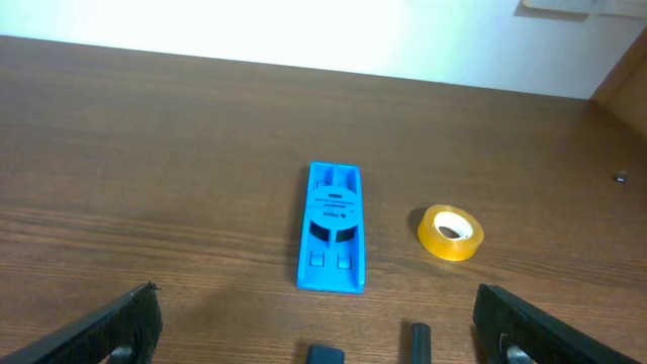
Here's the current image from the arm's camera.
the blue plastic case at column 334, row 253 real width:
2.0 inches.
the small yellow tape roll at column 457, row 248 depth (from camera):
11.4 inches.
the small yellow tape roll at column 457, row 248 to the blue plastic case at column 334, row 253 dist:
4.3 inches.
